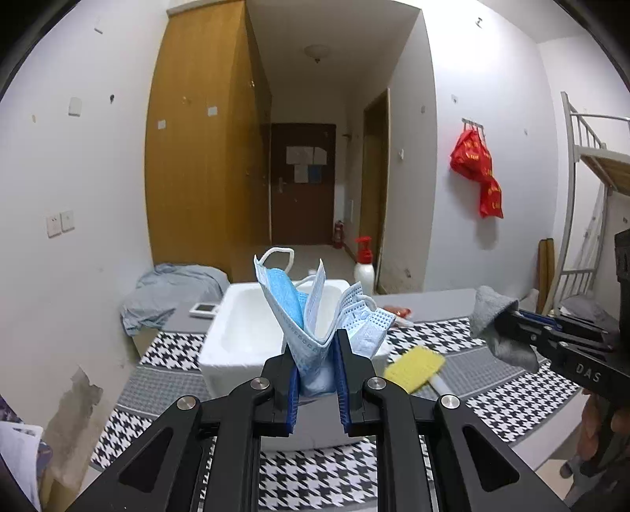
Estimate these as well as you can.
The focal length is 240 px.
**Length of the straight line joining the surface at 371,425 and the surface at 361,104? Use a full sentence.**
The distance from the surface at 371,425 to the surface at 361,104 is 3.40 m.

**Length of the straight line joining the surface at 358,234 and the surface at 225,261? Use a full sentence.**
The distance from the surface at 358,234 to the surface at 225,261 is 2.01 m.

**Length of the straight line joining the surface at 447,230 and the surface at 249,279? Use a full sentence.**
The distance from the surface at 447,230 to the surface at 249,279 is 1.67 m.

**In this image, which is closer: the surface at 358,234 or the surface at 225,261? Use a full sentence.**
Checking the surface at 358,234 against the surface at 225,261, the one with less depth is the surface at 225,261.

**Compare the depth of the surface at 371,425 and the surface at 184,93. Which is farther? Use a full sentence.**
Comparing the surface at 184,93 and the surface at 371,425, the more distant object is the surface at 184,93.

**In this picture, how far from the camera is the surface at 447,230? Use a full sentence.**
Relative to the camera, the surface at 447,230 sits at a depth of 1.40 m.

